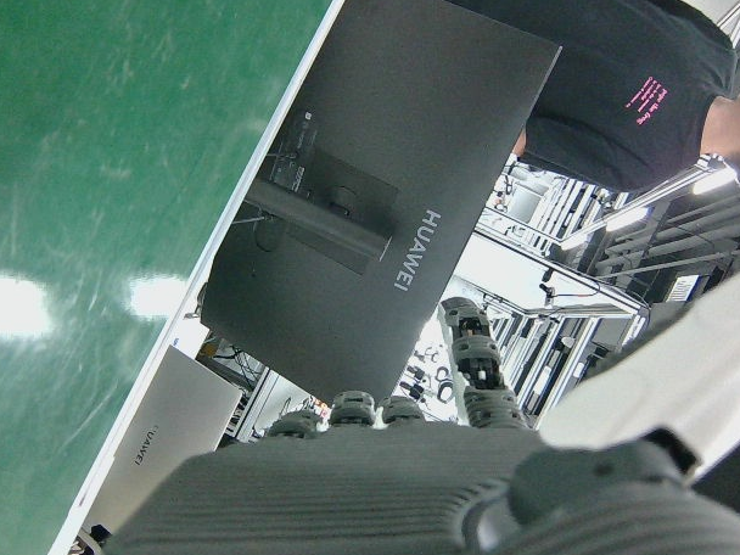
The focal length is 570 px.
| viewer distance to the point at (408, 516) | 7.4cm |
| the point at (284, 196) range from camera | 63.4cm |
| which nearer the point at (265, 82) or the point at (225, 301) | the point at (265, 82) |
| camera distance the point at (589, 22) minus the point at (628, 427) | 98.4cm |
| camera depth of the point at (414, 150) | 66.1cm |
| the point at (628, 427) to the point at (284, 196) straight line | 58.9cm |
| real distance the point at (225, 301) to the point at (265, 82) | 55.8cm |
